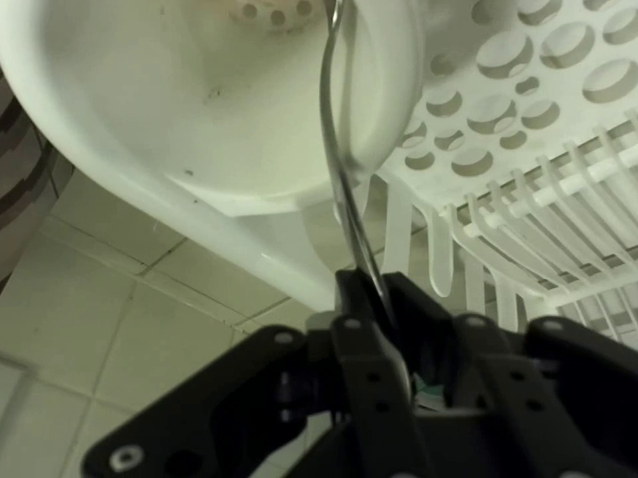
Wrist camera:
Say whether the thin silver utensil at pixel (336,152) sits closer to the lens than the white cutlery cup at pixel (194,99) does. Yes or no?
Yes
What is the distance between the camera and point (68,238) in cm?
39.6 cm
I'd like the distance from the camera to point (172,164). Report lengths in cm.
18.3 cm
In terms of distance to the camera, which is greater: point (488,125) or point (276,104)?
Point (488,125)
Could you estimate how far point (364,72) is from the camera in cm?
14.9 cm
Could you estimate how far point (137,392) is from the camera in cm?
39.6 cm
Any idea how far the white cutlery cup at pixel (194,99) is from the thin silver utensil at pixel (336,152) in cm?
7.3 cm
